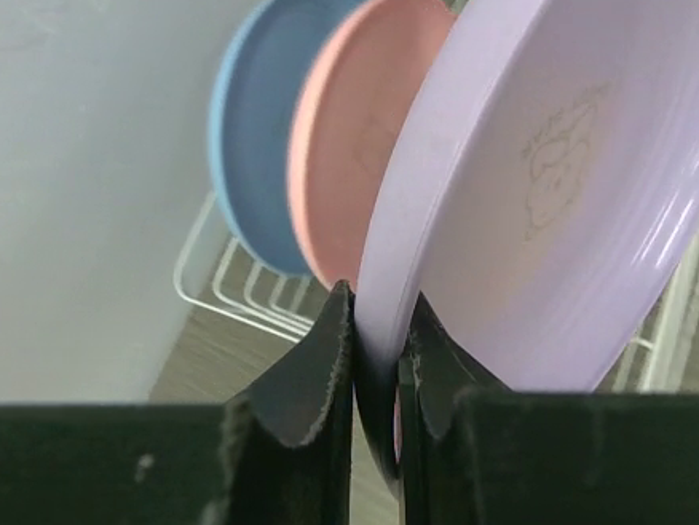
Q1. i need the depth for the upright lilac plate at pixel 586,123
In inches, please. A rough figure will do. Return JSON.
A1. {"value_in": 7}

